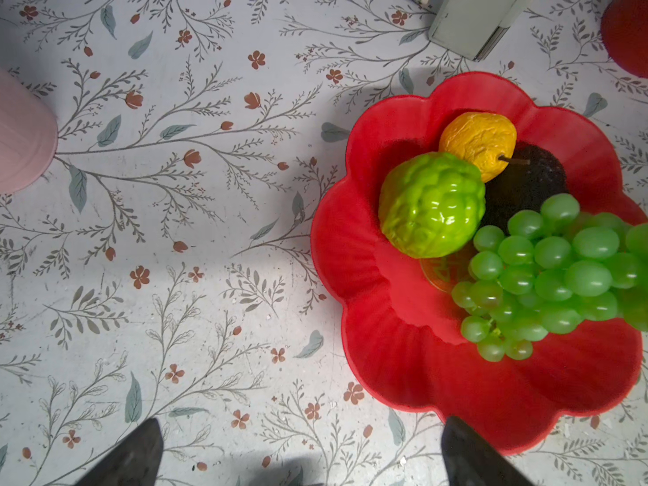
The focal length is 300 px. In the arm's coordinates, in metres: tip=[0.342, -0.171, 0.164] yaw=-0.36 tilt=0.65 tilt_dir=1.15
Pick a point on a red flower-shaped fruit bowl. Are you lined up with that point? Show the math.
Red flower-shaped fruit bowl: at (403, 366)
Spot straight below the gripper: (288, 366)
Gap right in the image: about 0.085 m
Gap up in the image: about 0.003 m
Image right, in the arm's axes = (cos(yaw), sin(yaw)) = (cos(-0.36), sin(-0.36)) = (0.936, -0.352)
Image up, in the arm's axes = (-sin(yaw), cos(yaw)) = (0.352, 0.936)
Move = gap right * image right + gap up * image up = 0.085 * (0.936, -0.352) + 0.003 * (0.352, 0.936) = (0.081, -0.027) m
Target = tip + move = (0.342, -0.171) + (0.081, -0.027) = (0.423, -0.198) m
Length of the move = sqrt(0.081^2 + (-0.027)^2) = 0.085 m
Lined up (within 0.02 m)? 0.085 >= 0.02, so no
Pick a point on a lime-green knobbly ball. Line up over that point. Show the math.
Lime-green knobbly ball: at (431, 206)
Spot straight below the gripper: (288, 366)
Gap right in the image: about 0.092 m
Gap up in the image: about 0.102 m
Image right, in the arm's axes = (cos(yaw), sin(yaw)) = (cos(-0.36), sin(-0.36)) = (0.936, -0.352)
Image up, in the arm's axes = (-sin(yaw), cos(yaw)) = (0.352, 0.936)
Move = gap right * image right + gap up * image up = 0.092 * (0.936, -0.352) + 0.102 * (0.352, 0.936) = (0.122, 0.063) m
Target = tip + move = (0.342, -0.171) + (0.122, 0.063) = (0.464, -0.108) m
Length of the move = sqrt(0.122^2 + 0.063^2) = 0.137 m
Already lined up (within 0.02 m)? 0.137 >= 0.02, so no
